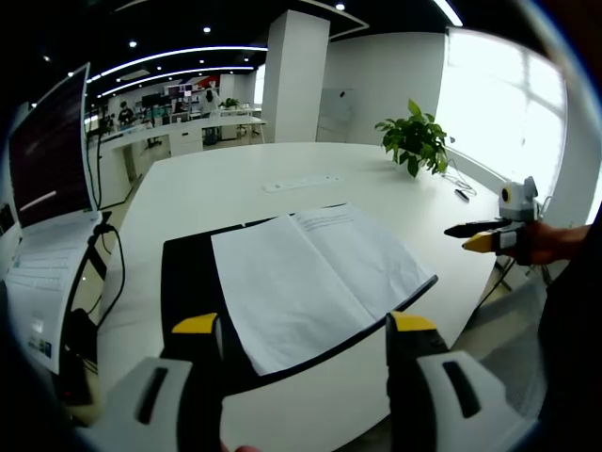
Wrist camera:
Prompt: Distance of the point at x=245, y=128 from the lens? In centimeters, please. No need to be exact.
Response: 471 centimeters from the camera.

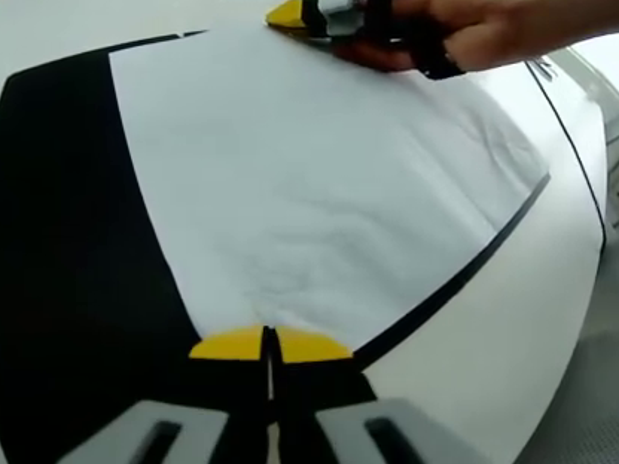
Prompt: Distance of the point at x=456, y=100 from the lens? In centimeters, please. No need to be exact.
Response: 29 centimeters from the camera.

